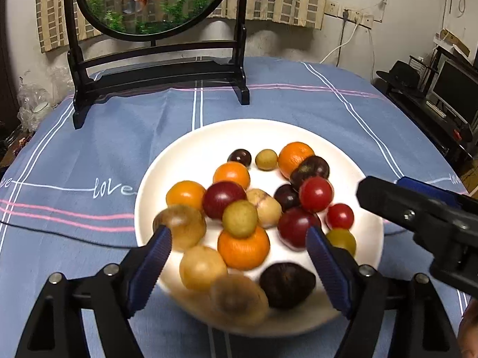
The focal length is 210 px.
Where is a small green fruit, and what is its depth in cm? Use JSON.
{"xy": [240, 218], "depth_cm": 15.2}
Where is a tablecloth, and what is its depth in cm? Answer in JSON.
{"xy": [64, 166], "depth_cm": 24.6}
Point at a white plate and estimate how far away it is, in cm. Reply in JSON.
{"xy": [186, 151], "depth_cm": 25.0}
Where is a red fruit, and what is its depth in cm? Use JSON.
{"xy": [316, 193], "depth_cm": 16.3}
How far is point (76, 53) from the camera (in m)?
0.279
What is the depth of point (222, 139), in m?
0.273
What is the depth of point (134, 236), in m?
0.186
